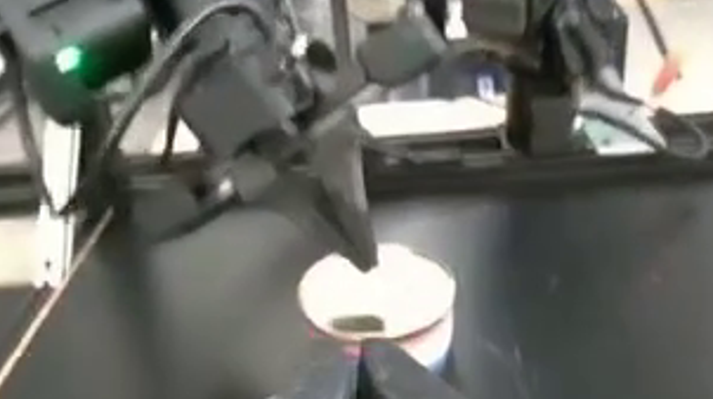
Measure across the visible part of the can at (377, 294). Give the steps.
True size ≈ 8.1 cm
Endpoints: (304, 272), (451, 317)
Size in the image = √((451 − 304)² + (317 − 272)²) = 154 px
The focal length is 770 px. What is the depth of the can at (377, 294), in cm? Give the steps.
Depth = focal length × true size / size in the image = 770 × 8.1 / 154 = 40.5 cm
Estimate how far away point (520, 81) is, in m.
0.565
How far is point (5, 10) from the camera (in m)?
0.364
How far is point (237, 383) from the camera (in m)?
0.439
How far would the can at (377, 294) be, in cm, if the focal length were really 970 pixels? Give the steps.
Depth = focal length × true size / size in the image = 970 × 8.1 / 154 = 51.0 cm
